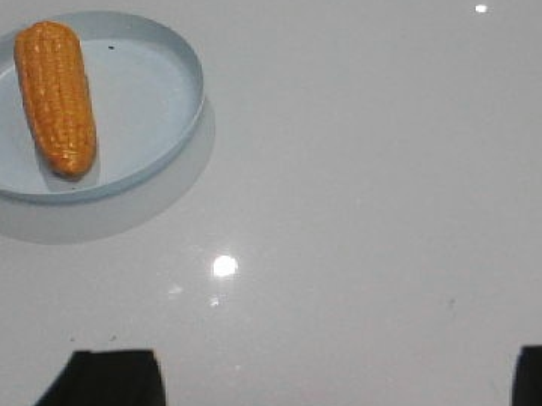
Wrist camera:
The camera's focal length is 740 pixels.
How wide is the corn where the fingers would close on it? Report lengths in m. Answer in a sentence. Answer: In reality, the corn is 0.041 m wide.
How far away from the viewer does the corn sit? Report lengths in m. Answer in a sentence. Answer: The distance from the camera to the corn is 0.508 m.
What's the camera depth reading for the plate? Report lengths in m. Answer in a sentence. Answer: The photo places the plate at a depth of 0.565 m.
